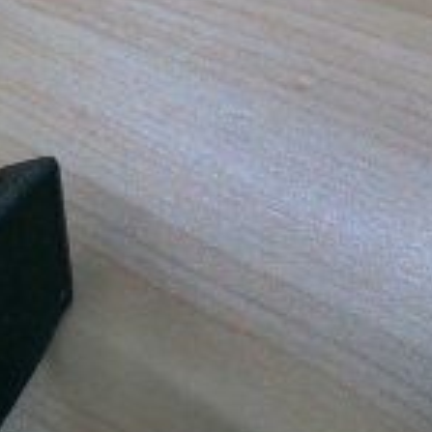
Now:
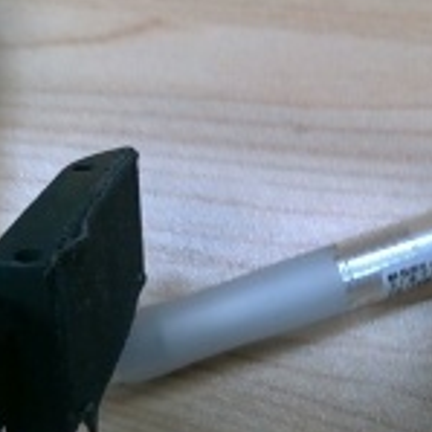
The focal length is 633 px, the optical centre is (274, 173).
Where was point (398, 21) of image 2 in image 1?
out of view
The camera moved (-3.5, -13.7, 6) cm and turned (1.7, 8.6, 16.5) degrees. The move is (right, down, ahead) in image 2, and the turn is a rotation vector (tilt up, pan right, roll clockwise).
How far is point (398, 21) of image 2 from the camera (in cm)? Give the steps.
Match in image 1: out of view, so can't triangulate
Estimated depth ≈ 14.5 cm
